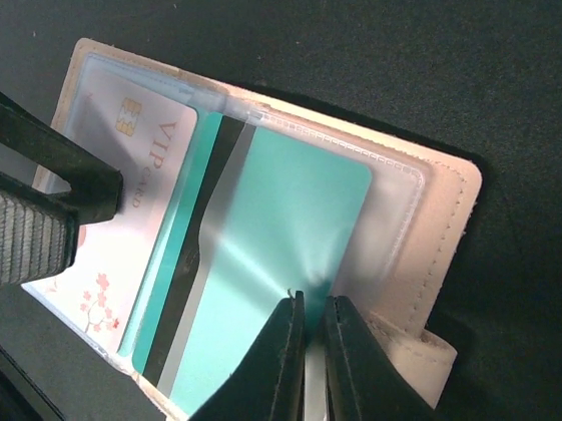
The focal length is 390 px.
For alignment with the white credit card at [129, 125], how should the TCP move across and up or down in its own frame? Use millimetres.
It's 63 millimetres to the left and 31 millimetres up in the gripper's frame.

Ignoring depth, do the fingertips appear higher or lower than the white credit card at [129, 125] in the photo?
In the photo, the fingertips appear lower than the white credit card at [129, 125].

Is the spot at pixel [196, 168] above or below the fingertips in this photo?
In the photo, the spot at pixel [196, 168] is above the fingertips.

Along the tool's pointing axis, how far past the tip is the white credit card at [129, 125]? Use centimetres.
5.4 centimetres in the pointing direction.

